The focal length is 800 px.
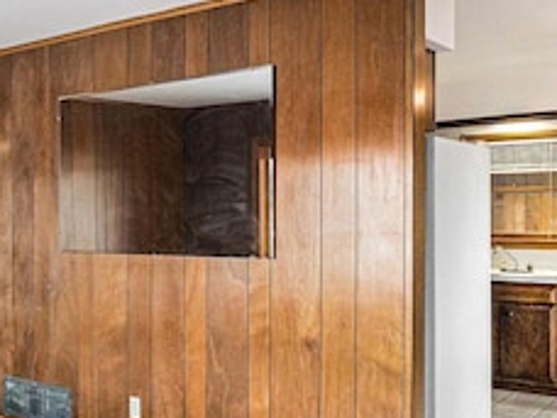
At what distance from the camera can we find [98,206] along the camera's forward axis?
4553 mm

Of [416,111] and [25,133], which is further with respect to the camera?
[25,133]

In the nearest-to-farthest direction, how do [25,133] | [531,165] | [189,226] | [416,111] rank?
[416,111] → [189,226] → [25,133] → [531,165]

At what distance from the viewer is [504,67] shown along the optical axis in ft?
19.9

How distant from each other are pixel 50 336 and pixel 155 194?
49.1 inches

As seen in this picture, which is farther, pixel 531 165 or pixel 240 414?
pixel 531 165

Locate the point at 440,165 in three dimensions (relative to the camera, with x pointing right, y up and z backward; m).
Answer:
(0.73, 0.19, -3.68)

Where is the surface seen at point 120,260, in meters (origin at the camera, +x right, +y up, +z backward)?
(-0.90, -0.29, -4.46)

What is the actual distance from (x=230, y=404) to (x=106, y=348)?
3.09 ft

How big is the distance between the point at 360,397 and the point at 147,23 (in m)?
2.27

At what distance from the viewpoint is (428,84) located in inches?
142

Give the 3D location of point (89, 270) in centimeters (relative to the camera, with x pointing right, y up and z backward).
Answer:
(-111, -36, -461)

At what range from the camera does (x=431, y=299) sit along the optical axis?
366 centimetres

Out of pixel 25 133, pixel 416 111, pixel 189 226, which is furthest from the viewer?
pixel 25 133

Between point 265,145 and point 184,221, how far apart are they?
24.2 inches

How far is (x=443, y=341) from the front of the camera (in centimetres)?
371

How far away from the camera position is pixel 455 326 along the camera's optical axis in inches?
152

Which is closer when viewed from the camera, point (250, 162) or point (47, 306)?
point (250, 162)

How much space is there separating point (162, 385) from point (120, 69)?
176 cm

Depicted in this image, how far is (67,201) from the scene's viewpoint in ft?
15.5

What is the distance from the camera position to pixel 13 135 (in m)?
5.05

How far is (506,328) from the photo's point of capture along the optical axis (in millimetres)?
6246

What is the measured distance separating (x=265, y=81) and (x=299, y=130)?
31cm
